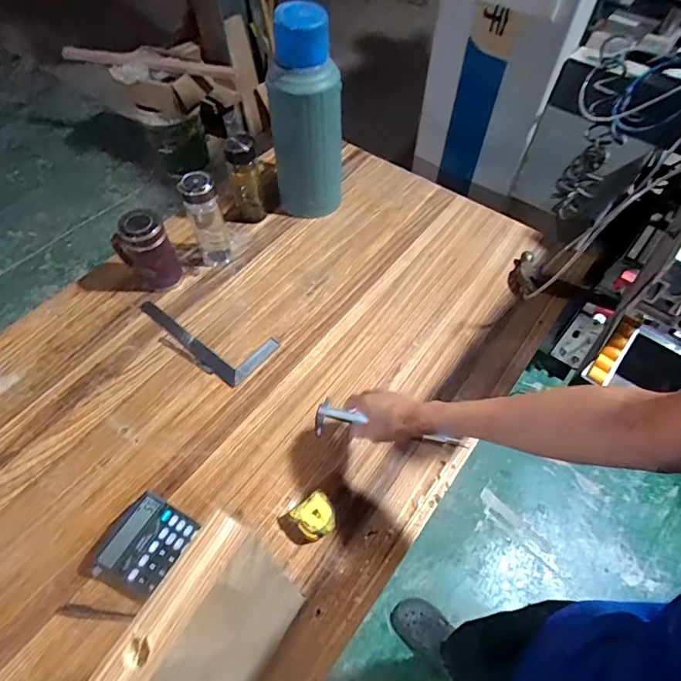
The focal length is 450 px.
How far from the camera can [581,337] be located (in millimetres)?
1737

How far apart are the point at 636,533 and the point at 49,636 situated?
165.9cm

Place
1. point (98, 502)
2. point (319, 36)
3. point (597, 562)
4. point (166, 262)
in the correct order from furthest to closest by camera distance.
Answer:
point (597, 562), point (166, 262), point (319, 36), point (98, 502)

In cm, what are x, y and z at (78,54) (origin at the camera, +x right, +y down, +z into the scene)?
(-131.1, -143.0, 224.7)

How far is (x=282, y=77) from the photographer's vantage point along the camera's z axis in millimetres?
891

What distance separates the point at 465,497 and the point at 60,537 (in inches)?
48.01

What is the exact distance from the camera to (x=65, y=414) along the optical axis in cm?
82.4

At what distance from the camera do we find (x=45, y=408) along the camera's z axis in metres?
0.82

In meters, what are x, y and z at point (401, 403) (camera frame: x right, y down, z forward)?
(0.082, 0.085, 0.603)

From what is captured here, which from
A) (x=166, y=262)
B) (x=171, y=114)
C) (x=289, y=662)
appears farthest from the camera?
(x=171, y=114)

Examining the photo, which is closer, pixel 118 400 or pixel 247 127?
pixel 118 400

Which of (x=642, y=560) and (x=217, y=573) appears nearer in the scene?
(x=217, y=573)

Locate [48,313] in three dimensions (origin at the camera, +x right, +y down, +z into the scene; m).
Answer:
(-0.629, -0.059, 0.967)

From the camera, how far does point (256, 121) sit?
253.5cm

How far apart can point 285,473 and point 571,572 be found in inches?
46.84

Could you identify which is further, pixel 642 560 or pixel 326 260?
pixel 642 560

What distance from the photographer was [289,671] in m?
0.62

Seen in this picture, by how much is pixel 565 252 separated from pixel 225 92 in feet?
6.83

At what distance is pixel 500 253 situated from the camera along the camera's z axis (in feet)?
3.62

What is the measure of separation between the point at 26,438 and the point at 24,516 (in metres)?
0.14

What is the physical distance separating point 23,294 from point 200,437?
1752mm

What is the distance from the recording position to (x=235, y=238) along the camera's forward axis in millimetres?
1065

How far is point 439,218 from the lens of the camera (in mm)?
1161
